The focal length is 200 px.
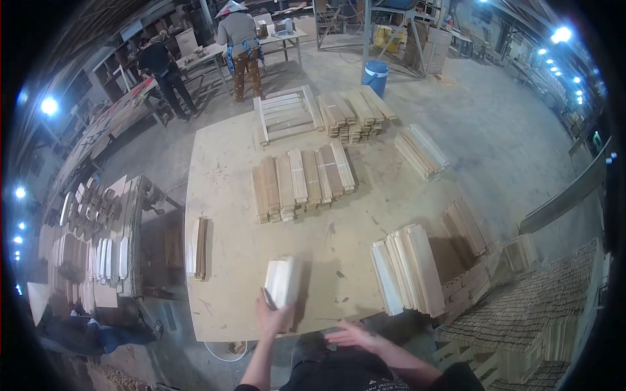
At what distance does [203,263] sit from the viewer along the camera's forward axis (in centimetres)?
66.6

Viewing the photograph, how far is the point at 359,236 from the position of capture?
0.691 meters

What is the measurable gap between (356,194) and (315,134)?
0.350 metres

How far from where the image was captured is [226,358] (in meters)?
0.887

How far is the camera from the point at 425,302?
394mm

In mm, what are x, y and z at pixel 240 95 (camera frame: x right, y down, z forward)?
(-964, -1466, 2286)

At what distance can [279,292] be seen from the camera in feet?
1.765

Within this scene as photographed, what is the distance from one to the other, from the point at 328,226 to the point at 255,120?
686 mm

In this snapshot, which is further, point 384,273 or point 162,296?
point 162,296

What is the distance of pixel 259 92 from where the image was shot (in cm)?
229.6

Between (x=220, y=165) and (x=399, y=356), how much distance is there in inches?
39.28

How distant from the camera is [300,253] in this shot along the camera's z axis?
0.674 meters

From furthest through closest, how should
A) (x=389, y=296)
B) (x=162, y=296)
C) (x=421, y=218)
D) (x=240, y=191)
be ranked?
(x=162, y=296) > (x=240, y=191) > (x=421, y=218) > (x=389, y=296)

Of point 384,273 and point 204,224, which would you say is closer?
point 384,273

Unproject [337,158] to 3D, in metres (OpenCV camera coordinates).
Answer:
(0.098, -0.179, 0.762)

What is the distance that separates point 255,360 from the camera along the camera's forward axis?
37.8cm

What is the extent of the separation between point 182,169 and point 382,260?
2.501 meters

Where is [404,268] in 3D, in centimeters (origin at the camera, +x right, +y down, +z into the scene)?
(25.4, 17.6, 49.8)

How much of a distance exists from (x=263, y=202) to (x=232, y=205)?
0.156 metres

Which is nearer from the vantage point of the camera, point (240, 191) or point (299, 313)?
point (299, 313)

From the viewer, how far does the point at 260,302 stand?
52.0 cm

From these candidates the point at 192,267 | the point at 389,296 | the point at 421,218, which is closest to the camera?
the point at 389,296

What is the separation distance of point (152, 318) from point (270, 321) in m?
1.721
